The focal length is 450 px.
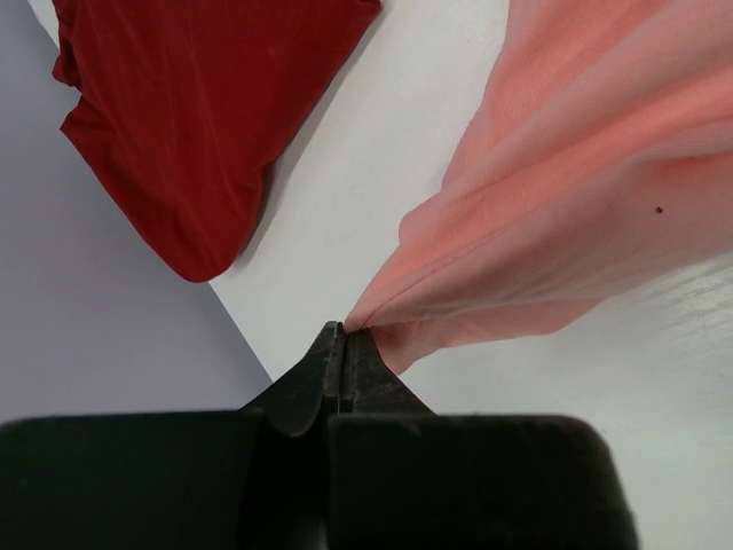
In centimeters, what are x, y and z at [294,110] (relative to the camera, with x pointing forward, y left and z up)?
(21.1, 3.5, 8.1)

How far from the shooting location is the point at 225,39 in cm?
21.2

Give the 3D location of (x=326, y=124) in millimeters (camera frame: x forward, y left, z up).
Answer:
(227, 22, 80)

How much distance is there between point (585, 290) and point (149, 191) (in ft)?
1.023

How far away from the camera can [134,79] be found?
0.965ft

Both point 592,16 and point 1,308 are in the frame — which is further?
point 1,308

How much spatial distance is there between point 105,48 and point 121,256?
17.3 cm

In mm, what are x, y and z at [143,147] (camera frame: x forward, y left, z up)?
(318, 162, 96)

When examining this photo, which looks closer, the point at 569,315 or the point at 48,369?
the point at 569,315

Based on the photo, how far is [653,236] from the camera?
0.144 meters

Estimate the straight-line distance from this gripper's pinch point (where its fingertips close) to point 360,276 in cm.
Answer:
11.0

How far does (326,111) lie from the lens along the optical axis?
0.735 ft

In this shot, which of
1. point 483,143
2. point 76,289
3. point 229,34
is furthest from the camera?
point 76,289

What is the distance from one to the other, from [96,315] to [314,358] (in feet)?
1.111

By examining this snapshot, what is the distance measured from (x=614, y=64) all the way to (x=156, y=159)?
290 millimetres

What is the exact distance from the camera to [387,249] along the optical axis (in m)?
0.234

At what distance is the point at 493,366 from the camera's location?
217mm

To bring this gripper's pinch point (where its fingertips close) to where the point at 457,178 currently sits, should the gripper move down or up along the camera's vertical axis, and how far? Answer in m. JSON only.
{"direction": "up", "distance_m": 0.058}

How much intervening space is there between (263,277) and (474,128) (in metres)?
0.206

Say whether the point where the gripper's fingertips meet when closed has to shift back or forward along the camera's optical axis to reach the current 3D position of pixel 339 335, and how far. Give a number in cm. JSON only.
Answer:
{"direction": "back", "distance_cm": 2.0}

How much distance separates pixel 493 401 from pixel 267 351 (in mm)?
209

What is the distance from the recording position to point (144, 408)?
0.364m

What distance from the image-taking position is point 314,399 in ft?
0.277

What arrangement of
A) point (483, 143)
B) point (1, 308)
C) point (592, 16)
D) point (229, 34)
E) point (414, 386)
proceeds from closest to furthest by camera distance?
point (592, 16) → point (483, 143) → point (229, 34) → point (414, 386) → point (1, 308)

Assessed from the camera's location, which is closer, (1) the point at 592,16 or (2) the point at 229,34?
(1) the point at 592,16

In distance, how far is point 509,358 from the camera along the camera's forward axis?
20.9 centimetres

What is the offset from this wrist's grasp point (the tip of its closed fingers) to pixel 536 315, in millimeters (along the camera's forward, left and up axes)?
(34, -74, 2)
